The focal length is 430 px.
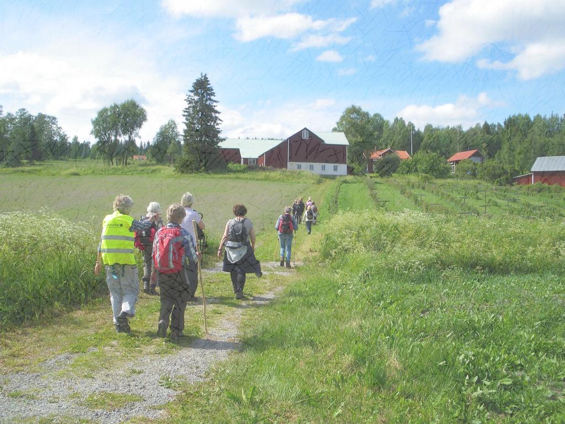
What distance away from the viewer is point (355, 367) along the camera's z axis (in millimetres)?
4863

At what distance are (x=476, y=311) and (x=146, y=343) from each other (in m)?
4.96

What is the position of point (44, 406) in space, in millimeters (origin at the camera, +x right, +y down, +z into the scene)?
(-2141, 1749, 3865)

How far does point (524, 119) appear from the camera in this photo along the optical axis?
11359 mm

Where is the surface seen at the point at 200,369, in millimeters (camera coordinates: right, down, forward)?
(-943, 1795, 4914)

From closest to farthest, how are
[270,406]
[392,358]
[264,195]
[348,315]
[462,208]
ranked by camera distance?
[270,406] → [392,358] → [348,315] → [462,208] → [264,195]

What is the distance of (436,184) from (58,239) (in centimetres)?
3283

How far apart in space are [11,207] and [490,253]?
16.4 metres

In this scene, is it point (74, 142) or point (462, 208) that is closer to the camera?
point (74, 142)

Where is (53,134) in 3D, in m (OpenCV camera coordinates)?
(-4.23, -1.43, 7.93)

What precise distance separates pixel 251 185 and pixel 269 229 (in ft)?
66.5

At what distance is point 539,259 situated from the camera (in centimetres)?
1100

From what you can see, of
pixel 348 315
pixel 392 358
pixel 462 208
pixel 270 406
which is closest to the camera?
pixel 270 406

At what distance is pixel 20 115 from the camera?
788 centimetres

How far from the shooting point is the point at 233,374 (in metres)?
4.67

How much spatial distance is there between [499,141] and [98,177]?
19.8 metres

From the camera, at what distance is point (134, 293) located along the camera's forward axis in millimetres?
6191

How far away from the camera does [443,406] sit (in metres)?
4.21

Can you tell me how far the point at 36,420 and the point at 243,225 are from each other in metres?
5.08

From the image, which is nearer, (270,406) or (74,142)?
(270,406)

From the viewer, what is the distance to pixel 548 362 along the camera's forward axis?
517 centimetres

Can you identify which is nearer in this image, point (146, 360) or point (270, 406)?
point (270, 406)

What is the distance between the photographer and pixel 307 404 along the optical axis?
4.12 meters
